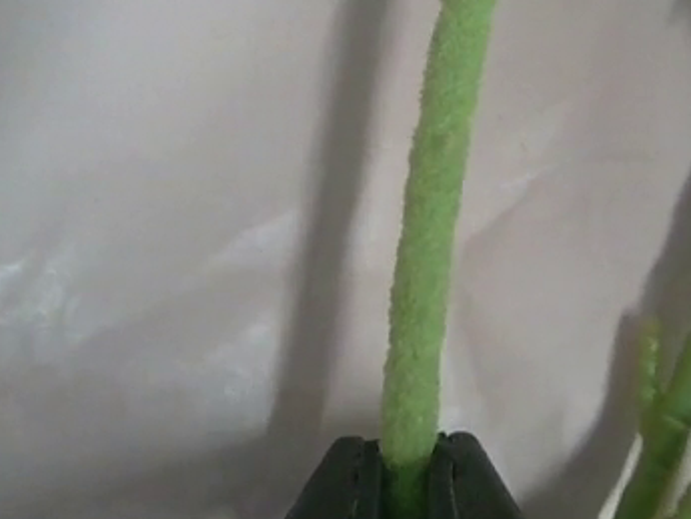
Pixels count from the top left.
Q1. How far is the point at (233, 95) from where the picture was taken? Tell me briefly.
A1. The camera is 3.9 inches from the point at (233, 95).

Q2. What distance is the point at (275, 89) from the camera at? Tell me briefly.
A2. 3.9 inches, roughly.

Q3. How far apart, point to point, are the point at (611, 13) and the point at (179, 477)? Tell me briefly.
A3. They're about 3.3 inches apart.

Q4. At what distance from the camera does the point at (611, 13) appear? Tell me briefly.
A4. Roughly 4.2 inches from the viewpoint.

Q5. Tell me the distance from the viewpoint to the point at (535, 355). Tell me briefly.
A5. I'd say 3.9 inches.

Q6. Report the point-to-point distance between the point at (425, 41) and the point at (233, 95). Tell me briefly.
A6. Somewhere around 1.0 inches.

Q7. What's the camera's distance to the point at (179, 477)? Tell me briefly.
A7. 3.7 inches, roughly.

